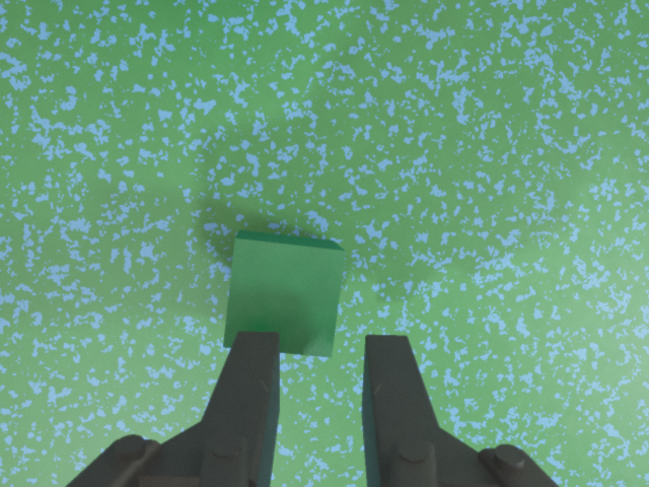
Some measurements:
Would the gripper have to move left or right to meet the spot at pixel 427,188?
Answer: right
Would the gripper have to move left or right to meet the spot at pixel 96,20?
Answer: left
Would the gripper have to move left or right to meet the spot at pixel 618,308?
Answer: right
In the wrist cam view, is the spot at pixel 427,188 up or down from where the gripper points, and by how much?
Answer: up by 1 inch
